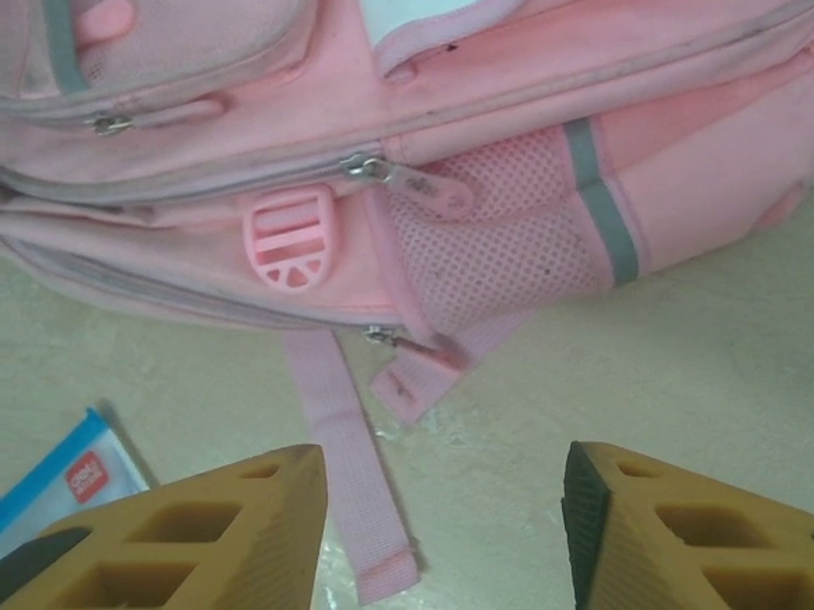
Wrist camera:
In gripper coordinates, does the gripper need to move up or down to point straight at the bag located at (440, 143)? up
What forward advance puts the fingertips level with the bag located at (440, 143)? 117 millimetres
